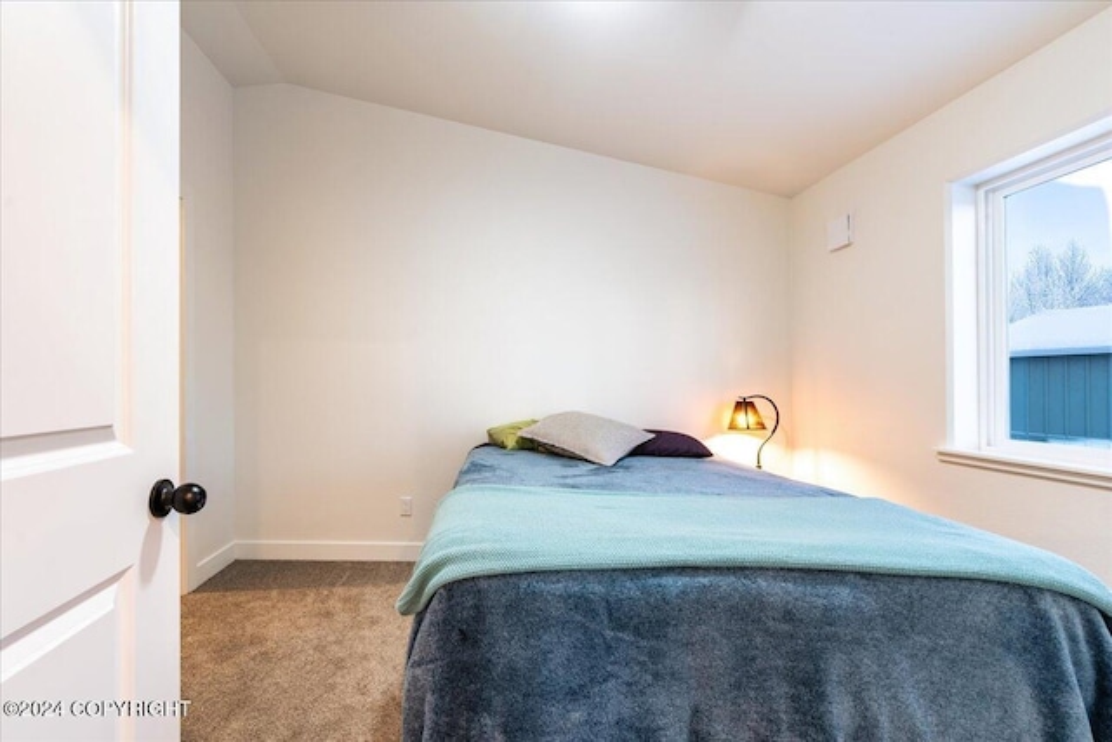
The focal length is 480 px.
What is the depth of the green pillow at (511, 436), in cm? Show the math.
Edges: (487, 440), (536, 421)
Real size ≈ 28.4 cm
Size in pixels = √((536 - 487)² + (440 - 421)²) = 53 px
Distance from the camera = focal length × real size / size in pixels = 480 × 28.4 / 53 = 257.2 cm
